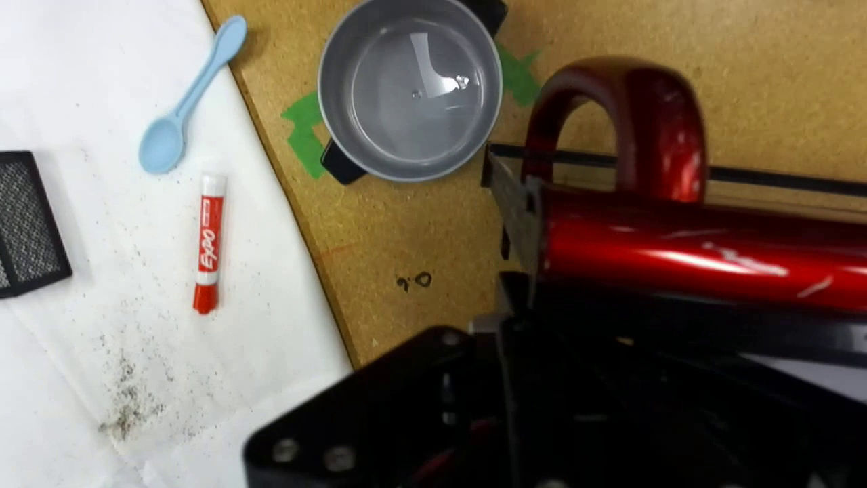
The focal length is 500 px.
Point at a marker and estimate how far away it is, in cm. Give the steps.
Pixel: (212, 180)
Endpoints: (205, 314), (214, 174)
Span in pixels = √((214 - 205)² + (314 - 174)²) = 140 px
Real span ≈ 12.0 cm
Distance = focal length · real span / span in pixels = 500 · 12.0 / 140 = 42.9 cm
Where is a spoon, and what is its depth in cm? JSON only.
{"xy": [164, 141], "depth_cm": 40.1}
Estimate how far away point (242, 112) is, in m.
0.393
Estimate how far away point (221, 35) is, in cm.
37.3
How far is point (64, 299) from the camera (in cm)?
44.1
